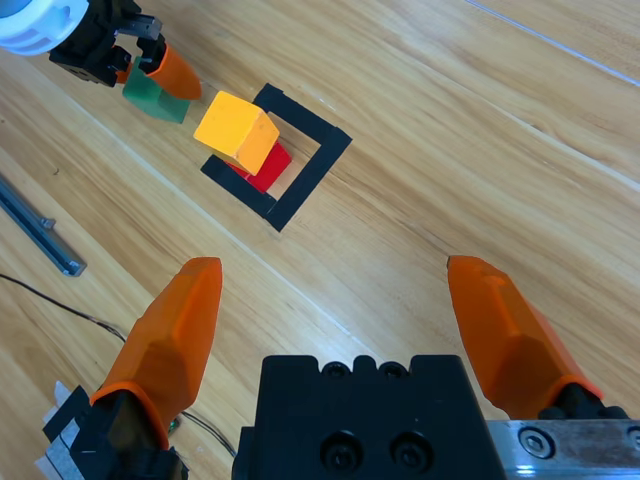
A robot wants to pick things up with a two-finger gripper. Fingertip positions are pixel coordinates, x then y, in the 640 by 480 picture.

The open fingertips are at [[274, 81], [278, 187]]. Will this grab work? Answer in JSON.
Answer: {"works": false, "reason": "slips"}

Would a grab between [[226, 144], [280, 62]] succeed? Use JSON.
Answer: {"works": false, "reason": "finger_hits_object"}

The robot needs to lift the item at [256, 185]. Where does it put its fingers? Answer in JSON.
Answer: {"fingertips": [[242, 189], [244, 96]]}

